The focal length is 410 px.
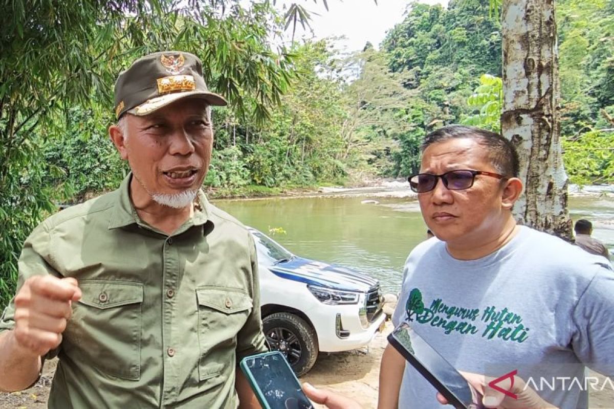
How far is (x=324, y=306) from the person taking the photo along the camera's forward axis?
13.6 ft

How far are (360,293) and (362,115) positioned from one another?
3727cm

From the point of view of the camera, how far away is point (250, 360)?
1220 millimetres

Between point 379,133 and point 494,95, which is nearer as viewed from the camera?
point 494,95

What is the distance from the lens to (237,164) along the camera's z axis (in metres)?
26.7

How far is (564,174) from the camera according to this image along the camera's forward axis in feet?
7.57

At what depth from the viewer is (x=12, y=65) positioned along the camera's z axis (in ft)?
10.3

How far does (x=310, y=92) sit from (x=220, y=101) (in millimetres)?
28541

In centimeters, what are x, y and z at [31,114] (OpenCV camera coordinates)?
(-269, -88, 404)

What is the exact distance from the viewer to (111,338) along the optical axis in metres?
1.28

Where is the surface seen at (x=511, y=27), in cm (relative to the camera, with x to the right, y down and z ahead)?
(114, -98, 229)

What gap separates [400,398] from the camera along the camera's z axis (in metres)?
1.48

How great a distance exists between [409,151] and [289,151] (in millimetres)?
16292

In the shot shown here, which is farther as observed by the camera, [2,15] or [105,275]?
[2,15]

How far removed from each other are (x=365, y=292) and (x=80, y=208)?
132 inches

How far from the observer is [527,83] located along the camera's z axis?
2244 millimetres

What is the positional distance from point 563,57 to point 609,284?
27575 mm

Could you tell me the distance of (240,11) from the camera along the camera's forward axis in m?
4.08

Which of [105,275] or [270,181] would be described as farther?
[270,181]

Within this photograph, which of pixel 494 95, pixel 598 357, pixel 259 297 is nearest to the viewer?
pixel 598 357

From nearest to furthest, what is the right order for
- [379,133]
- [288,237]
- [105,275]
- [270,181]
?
[105,275] → [288,237] → [270,181] → [379,133]

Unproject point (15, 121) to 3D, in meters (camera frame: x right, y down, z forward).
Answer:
(-2.89, -0.82, 4.10)

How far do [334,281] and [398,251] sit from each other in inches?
332
